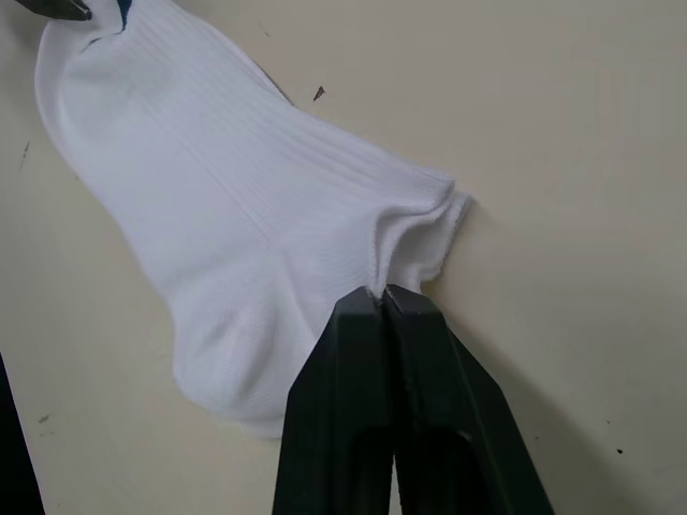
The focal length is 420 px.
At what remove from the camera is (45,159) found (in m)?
0.20

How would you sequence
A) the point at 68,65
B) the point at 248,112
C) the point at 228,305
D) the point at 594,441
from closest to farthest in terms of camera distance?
1. the point at 594,441
2. the point at 228,305
3. the point at 248,112
4. the point at 68,65

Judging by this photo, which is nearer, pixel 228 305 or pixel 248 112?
pixel 228 305

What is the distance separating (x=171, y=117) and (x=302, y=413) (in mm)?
149

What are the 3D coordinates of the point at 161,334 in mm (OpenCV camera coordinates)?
(-65, 28, 149)

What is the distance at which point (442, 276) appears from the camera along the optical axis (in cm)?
12.0

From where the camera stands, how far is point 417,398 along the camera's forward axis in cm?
6.2

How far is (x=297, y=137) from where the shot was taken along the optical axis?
14.5cm

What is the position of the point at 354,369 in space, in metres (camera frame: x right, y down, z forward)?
(0.002, 0.018, 0.066)

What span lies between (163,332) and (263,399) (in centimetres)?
5.6

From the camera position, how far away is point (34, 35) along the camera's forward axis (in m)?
0.24

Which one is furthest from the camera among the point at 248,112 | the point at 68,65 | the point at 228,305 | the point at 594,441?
the point at 68,65

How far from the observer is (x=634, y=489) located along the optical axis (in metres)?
0.10

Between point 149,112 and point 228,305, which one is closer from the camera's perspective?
point 228,305

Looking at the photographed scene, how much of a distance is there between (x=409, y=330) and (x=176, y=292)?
98mm

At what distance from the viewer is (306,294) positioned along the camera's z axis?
0.11 m

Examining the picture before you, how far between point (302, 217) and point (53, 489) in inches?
5.02

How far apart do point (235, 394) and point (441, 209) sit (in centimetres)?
7.6

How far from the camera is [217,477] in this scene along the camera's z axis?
126mm

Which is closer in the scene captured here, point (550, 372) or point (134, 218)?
point (550, 372)

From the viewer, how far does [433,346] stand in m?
0.07

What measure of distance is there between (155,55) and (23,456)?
163mm

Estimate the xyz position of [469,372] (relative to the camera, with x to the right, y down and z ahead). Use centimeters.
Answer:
(2.0, 1.9, 6.8)
